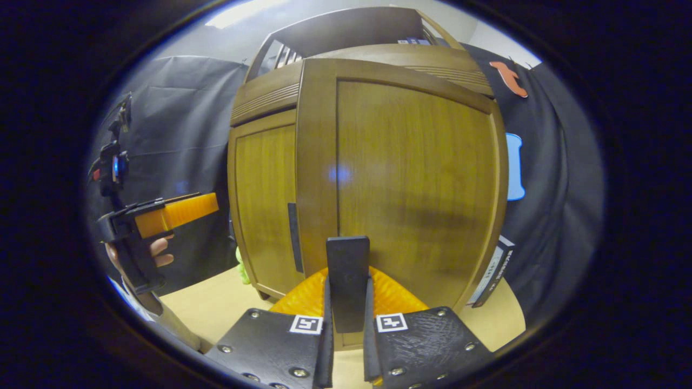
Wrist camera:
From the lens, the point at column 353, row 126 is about 13 cm away.
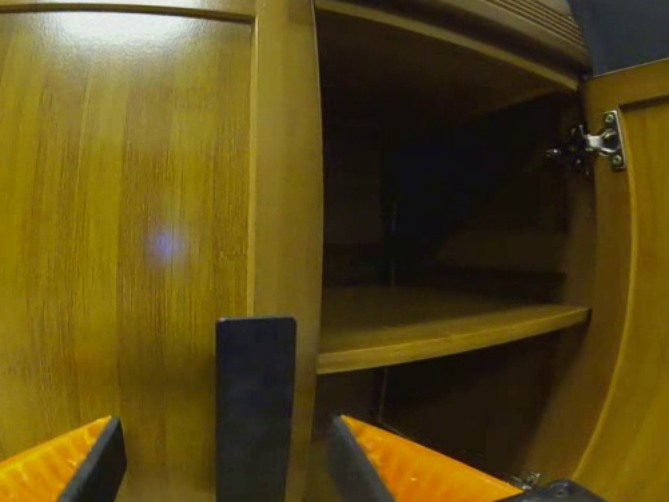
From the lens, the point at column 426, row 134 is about 54 cm away.
